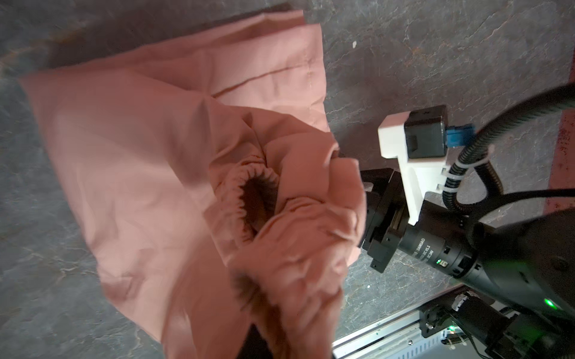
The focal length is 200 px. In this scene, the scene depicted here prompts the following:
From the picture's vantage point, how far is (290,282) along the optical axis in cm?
7.0

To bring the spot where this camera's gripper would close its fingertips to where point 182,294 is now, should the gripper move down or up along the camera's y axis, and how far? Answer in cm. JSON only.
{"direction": "down", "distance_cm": 6.6}

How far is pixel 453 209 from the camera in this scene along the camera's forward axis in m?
0.182

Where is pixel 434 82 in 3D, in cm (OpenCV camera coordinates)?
(21.9, -13.1, 29.7)

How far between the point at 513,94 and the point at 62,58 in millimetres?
614

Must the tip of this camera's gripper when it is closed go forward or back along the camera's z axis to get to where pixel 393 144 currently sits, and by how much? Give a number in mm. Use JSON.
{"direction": "forward", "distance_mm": 67}

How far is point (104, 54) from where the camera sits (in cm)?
19.0

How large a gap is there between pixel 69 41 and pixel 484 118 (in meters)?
0.553

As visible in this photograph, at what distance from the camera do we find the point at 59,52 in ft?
0.595

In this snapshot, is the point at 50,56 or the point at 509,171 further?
the point at 509,171

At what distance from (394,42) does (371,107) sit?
0.271 ft

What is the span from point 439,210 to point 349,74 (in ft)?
0.587

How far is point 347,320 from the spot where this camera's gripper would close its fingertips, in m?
0.329

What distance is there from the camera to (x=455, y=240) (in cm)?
17.7

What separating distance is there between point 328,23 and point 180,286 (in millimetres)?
327

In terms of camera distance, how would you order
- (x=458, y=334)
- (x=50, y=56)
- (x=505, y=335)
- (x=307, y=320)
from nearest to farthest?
1. (x=307, y=320)
2. (x=50, y=56)
3. (x=505, y=335)
4. (x=458, y=334)

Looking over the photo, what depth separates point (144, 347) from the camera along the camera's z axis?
0.260m

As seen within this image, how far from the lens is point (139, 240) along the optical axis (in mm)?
212

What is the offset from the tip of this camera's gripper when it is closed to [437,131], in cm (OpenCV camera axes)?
(10.6, -8.1, 4.6)

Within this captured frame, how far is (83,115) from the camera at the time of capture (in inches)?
6.81

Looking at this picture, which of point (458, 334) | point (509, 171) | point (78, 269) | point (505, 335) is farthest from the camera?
point (458, 334)

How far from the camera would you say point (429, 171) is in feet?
0.513

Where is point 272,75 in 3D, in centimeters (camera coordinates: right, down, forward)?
(-1.4, -10.5, 22.2)

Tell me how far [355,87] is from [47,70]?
316mm

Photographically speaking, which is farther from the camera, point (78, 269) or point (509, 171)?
point (509, 171)

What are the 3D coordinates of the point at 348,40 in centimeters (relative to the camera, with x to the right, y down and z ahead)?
(7.8, -15.9, 25.0)

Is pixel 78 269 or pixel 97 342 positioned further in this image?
pixel 97 342
